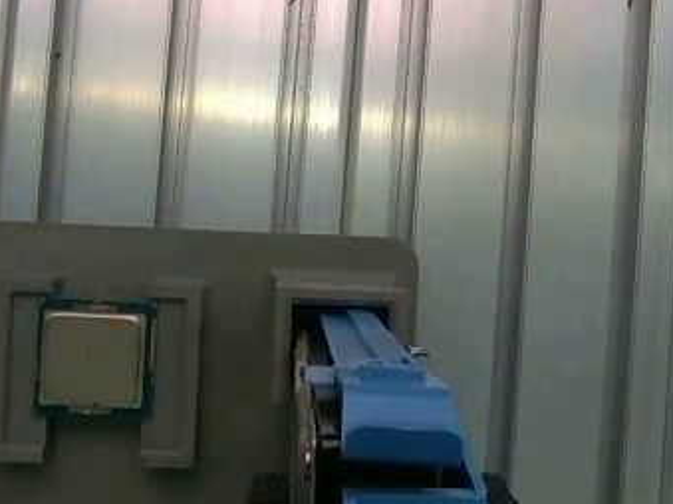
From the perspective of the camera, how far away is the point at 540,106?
0.275m

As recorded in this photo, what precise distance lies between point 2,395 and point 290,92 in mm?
137

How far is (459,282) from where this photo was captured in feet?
0.904

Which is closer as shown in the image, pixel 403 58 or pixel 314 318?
pixel 314 318

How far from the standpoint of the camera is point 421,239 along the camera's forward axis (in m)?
0.274

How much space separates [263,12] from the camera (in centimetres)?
26.8

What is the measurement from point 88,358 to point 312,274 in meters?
0.075

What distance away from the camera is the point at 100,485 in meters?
0.262

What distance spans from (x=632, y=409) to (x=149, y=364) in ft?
0.547

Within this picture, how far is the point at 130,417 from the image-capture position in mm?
253

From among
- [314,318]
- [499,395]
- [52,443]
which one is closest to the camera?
[314,318]

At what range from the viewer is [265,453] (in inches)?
10.39

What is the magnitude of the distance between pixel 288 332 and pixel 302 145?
0.241 feet

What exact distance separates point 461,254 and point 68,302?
13.2 cm

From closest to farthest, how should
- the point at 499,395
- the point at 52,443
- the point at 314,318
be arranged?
the point at 314,318, the point at 52,443, the point at 499,395

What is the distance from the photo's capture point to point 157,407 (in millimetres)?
255

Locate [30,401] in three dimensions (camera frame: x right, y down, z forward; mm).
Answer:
(-97, 47, 252)

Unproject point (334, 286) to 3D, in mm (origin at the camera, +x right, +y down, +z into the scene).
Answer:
(-1, 10, 228)

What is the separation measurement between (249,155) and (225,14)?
50mm

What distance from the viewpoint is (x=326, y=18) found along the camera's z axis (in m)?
0.269

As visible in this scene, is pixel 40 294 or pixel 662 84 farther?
pixel 662 84

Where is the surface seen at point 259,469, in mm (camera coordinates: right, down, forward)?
(-25, 71, 264)
